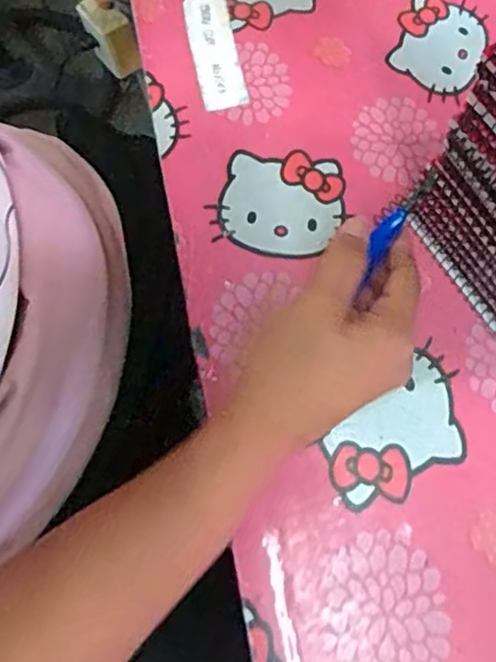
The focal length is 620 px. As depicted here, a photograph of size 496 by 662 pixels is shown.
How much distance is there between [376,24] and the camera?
16.33 inches

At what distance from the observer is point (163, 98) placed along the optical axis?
41.3 cm

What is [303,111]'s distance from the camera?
0.405m

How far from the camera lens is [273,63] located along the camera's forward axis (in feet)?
1.352

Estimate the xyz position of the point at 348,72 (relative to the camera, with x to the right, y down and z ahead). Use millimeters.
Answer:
(71, -186, 409)

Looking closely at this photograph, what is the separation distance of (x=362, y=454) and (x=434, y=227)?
0.134 metres

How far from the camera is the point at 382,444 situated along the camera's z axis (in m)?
0.363

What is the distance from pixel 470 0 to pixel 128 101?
3.218 ft

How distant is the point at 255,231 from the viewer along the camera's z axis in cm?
39.1

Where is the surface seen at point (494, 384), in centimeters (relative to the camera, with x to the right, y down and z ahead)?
(14.5, 2.7, 36.4)

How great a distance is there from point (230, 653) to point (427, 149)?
355 millimetres

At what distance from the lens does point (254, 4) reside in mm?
423

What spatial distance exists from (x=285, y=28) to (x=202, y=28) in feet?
0.201

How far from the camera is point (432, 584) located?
1.146ft

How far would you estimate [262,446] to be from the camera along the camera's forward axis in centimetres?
28.9

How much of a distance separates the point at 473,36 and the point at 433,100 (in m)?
0.070

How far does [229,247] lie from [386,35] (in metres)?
0.199

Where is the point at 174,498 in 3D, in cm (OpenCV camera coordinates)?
(-2.6, 6.1, 28.7)
